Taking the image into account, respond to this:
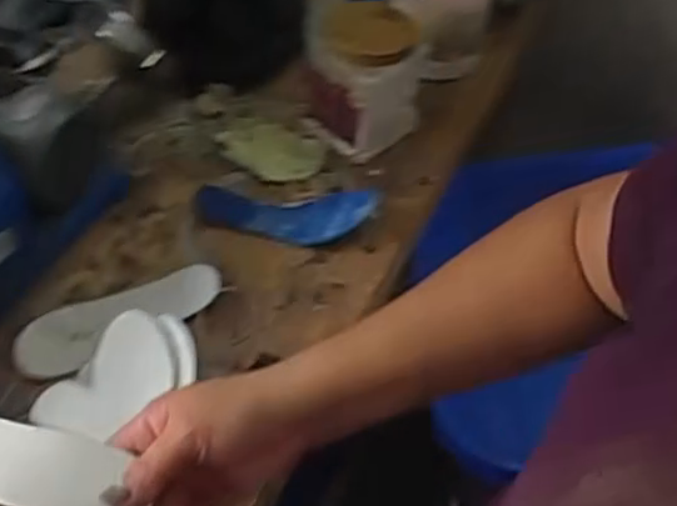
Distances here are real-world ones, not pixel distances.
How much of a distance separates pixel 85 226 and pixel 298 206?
0.873 ft

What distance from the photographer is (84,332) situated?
881 mm

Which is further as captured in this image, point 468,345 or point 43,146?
point 43,146

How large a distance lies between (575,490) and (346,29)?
93.4 cm

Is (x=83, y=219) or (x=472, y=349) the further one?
(x=83, y=219)

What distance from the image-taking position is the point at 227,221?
40.25 inches

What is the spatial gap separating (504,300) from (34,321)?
0.567m

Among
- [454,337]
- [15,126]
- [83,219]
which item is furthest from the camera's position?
[83,219]

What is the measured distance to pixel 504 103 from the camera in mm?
1316

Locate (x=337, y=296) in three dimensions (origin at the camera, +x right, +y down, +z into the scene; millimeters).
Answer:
(-2, 51, 955)

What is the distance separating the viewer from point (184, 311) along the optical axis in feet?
2.997

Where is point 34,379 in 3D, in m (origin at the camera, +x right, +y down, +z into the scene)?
(-0.321, 0.134, 0.850)

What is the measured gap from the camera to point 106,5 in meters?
1.648

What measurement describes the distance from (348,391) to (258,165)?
0.641 m

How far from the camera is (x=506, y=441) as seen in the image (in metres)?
1.030

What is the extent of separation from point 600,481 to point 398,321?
24.3 centimetres

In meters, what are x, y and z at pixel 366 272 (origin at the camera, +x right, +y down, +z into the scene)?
(0.032, 0.023, 0.981)

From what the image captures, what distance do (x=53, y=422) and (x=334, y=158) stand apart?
0.504 m

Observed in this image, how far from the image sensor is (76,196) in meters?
0.966

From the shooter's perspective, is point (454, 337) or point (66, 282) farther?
point (66, 282)

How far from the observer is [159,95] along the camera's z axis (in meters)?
1.168

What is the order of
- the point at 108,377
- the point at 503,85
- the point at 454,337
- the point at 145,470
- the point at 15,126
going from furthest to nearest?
the point at 503,85 > the point at 15,126 > the point at 108,377 > the point at 454,337 > the point at 145,470

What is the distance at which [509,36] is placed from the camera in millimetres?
1271
